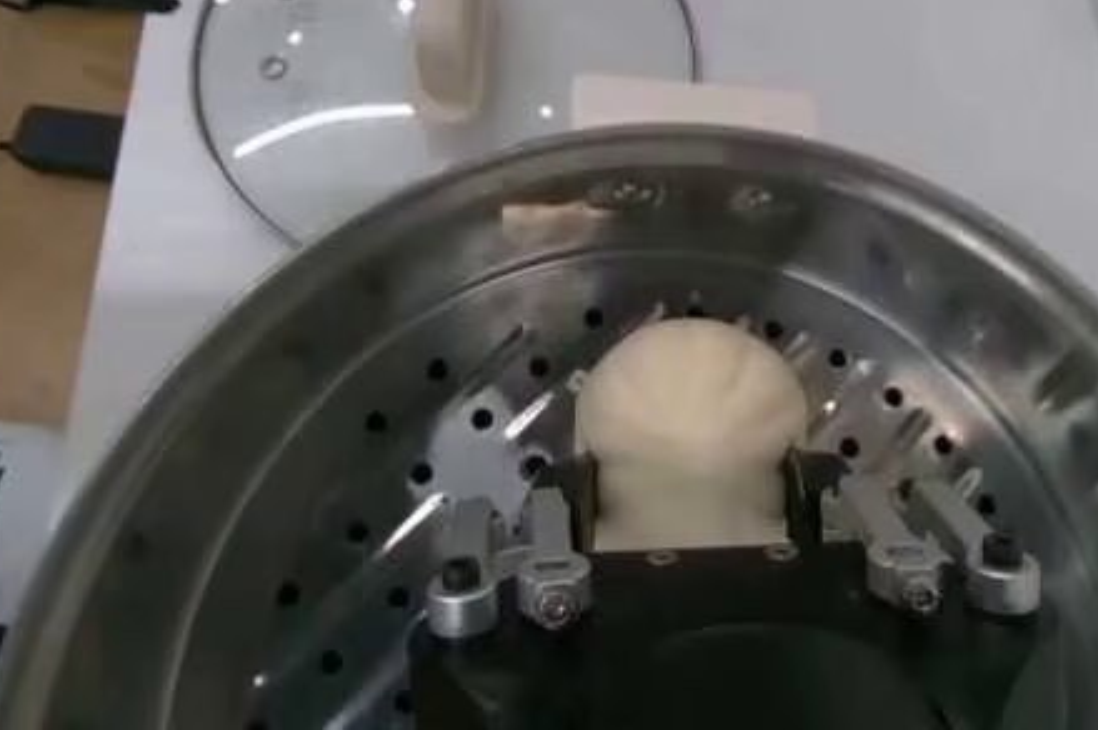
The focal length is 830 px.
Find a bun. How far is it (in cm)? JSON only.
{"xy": [694, 411], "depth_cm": 23.3}
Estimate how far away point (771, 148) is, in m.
0.220
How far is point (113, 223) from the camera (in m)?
0.429
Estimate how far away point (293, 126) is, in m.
0.450
